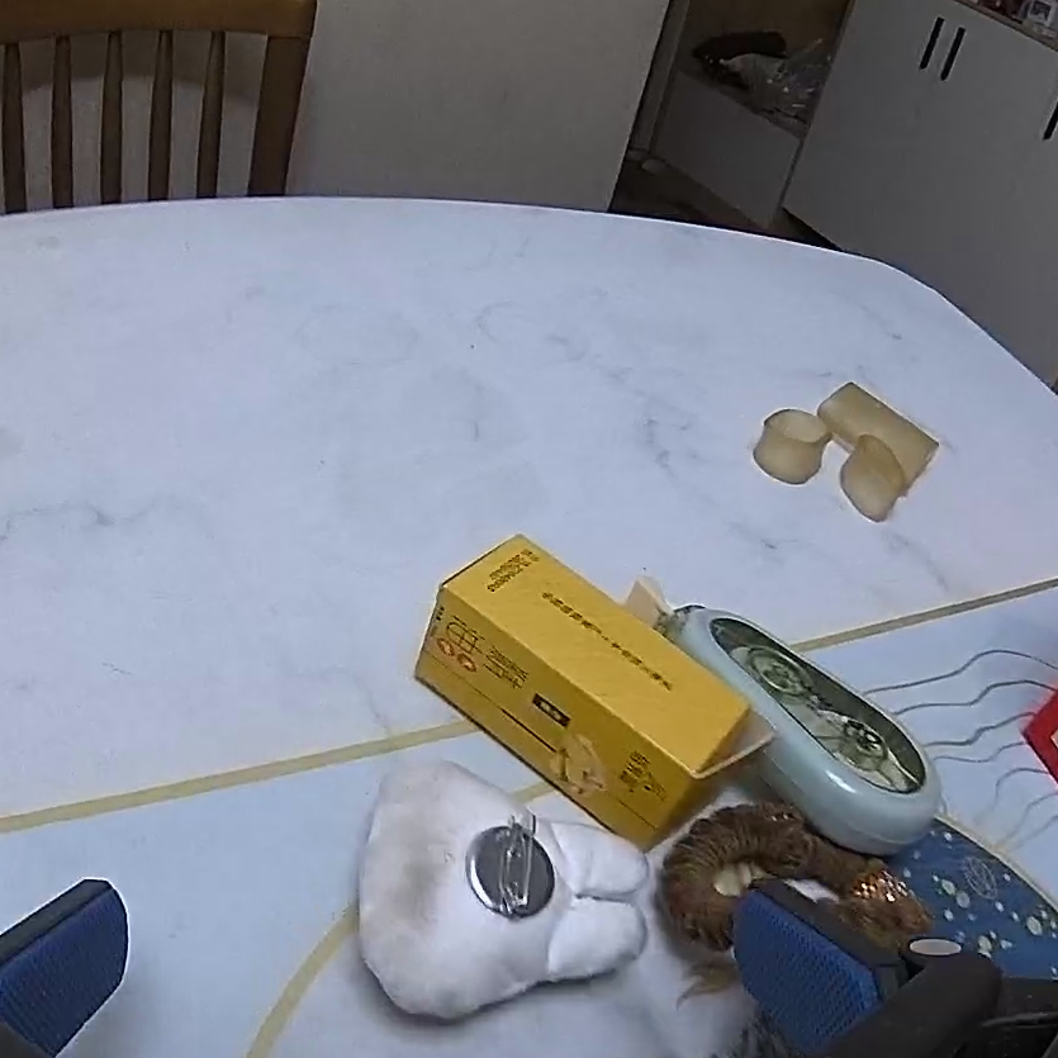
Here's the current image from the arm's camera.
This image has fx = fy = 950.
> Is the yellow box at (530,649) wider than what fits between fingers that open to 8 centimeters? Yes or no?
No
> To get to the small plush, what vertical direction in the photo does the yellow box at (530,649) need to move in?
Down
